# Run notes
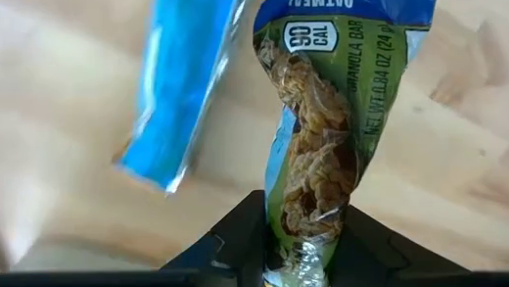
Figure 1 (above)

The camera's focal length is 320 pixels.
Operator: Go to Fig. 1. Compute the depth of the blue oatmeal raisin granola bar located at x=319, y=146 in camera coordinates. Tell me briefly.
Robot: I'd say 0.070 m.
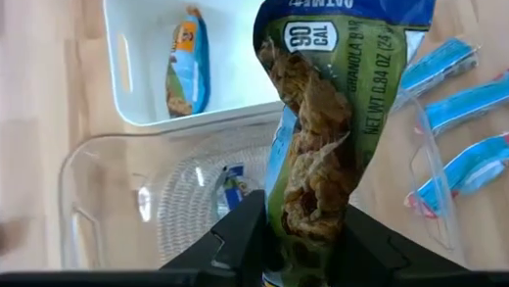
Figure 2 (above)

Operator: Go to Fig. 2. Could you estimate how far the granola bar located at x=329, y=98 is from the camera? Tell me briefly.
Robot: It's roughly 0.070 m from the lens.
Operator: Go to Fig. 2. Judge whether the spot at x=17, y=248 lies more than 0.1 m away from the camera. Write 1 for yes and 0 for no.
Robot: 1
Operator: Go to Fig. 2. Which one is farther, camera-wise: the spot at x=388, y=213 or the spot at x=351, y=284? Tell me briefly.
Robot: The spot at x=388, y=213 is deeper.
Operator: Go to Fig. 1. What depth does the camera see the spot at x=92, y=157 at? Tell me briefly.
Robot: Close to 0.155 m.
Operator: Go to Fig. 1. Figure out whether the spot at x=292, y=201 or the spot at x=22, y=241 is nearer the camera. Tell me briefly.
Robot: Pretty sure it's the spot at x=292, y=201.
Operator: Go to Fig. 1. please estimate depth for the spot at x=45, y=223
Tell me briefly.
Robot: Looks like 0.170 m.
